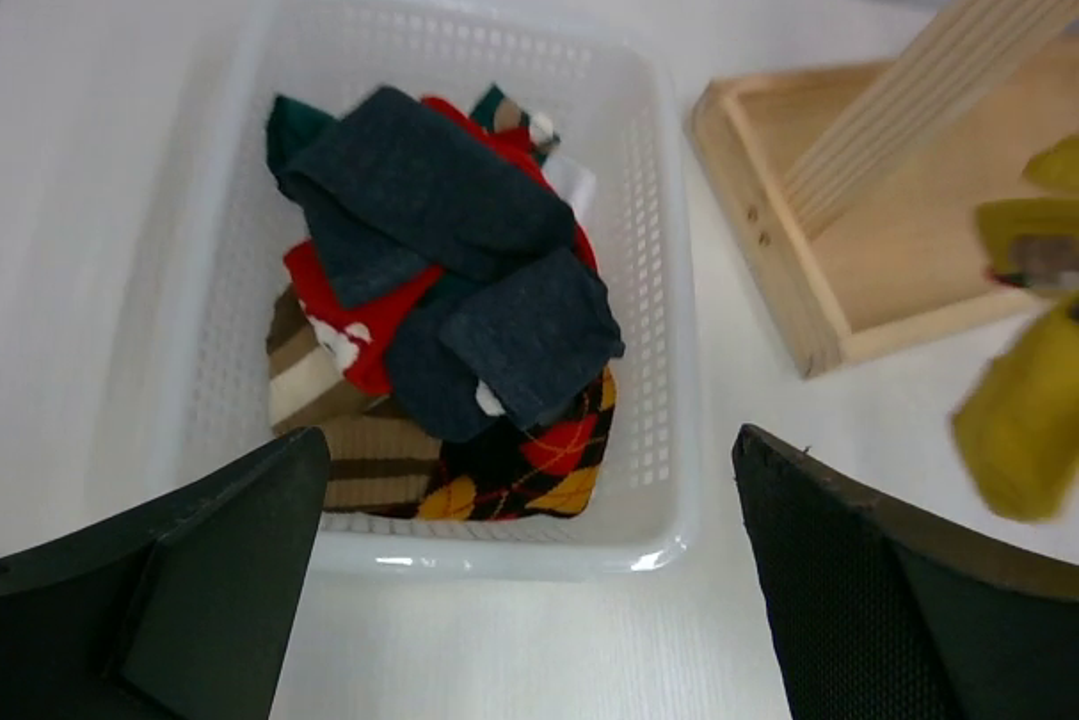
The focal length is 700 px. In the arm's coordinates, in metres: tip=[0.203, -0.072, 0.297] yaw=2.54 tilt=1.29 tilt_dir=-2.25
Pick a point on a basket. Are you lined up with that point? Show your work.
Basket: at (335, 34)
Where the gripper would land if it went straight down: (436, 553)
Error right in the picture ≈ -0.079 m
Error up in the picture ≈ 0.320 m
Picture right, in the arm's axes = (cos(yaw), sin(yaw)) = (cos(2.54), sin(2.54)) = (-0.824, 0.566)
Picture up, in the arm's axes = (-sin(yaw), cos(yaw)) = (-0.566, -0.824)
Move = error right × picture right + error up × picture up = -0.079 × (-0.824, 0.566) + 0.320 × (-0.566, -0.824) = (-0.116, -0.308) m
Goal = tip + move = (0.203, -0.072) + (-0.116, -0.308) = (0.087, -0.380) m
Length of the move = √((-0.116)² + (-0.308)²) = 0.329 m
Lined up (within 0.02 m)? 0.329 ≥ 0.02, so no
